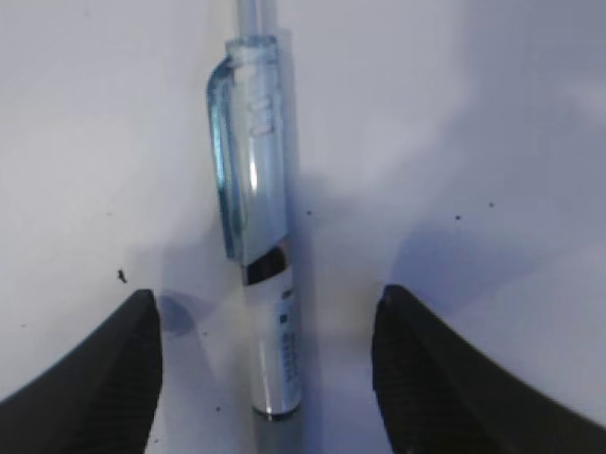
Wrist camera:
Query: What lateral offset separates the clip @ (225, 192) from the gripper's fingertips in cm?
Result: Left 0.8 cm
Query: Give the along-axis distance from the fingertip plane to the clip @ (225, 192). Report lengths in cm.
Result: 0.6 cm
Query: how much up/down does the arm need to go, in the gripper's own frame, to face the clip @ (225, 192) straight on
Report lengths in cm.
Result: Up 2.6 cm
